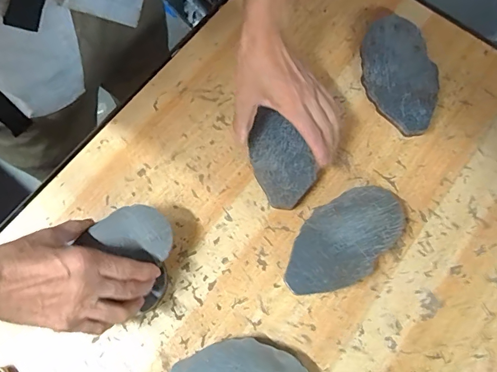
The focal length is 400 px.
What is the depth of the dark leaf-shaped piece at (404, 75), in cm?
54.5
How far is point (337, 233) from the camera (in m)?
0.468
